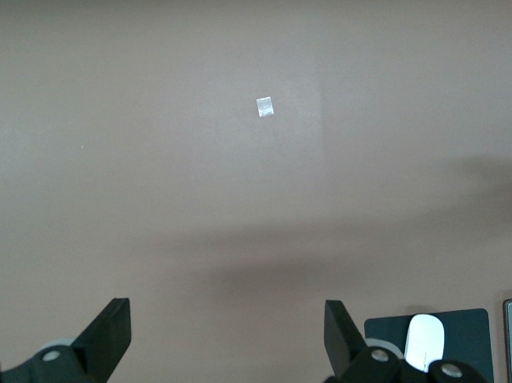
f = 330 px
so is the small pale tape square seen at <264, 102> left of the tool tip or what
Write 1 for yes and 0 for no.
0
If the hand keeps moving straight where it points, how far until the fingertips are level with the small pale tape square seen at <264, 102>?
39.9 centimetres
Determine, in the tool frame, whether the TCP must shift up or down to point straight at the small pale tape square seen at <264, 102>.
up
